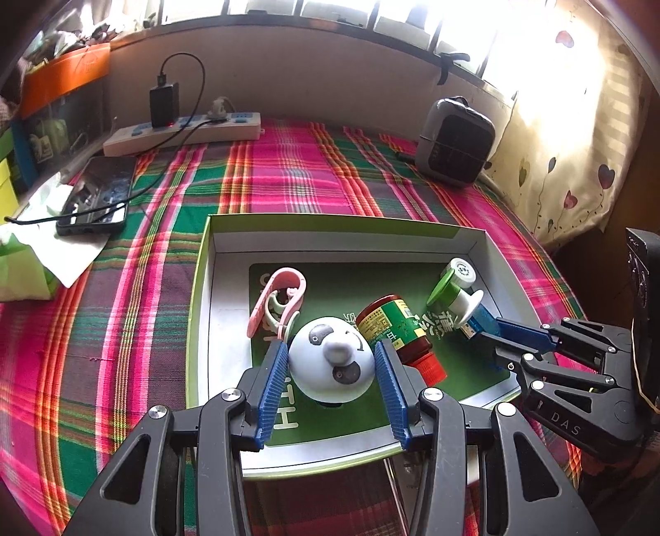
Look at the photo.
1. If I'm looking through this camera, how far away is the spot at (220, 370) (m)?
approx. 0.123 meters
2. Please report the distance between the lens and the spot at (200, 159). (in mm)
approx. 260 millimeters
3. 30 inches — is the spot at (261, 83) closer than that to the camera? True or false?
true
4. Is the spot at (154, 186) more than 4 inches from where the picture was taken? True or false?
true
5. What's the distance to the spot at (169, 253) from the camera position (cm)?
approx. 16.2 centimeters
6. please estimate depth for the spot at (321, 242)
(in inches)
approx. 7.2 inches
